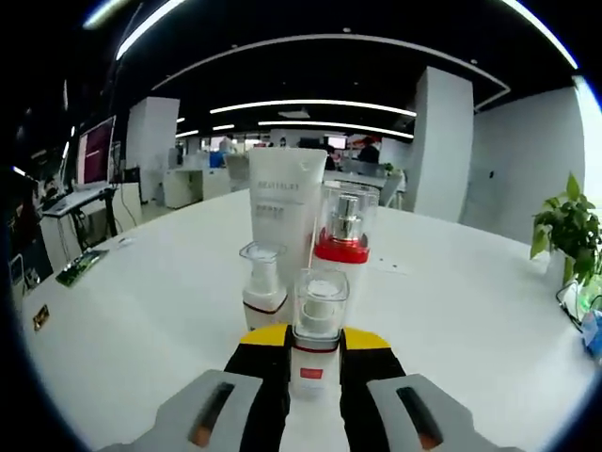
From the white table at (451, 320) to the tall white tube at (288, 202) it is 0.285m.
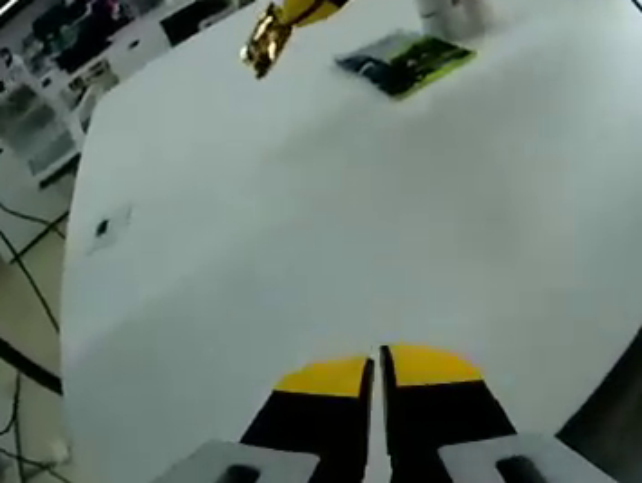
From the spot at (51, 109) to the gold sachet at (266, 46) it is 1.690m.
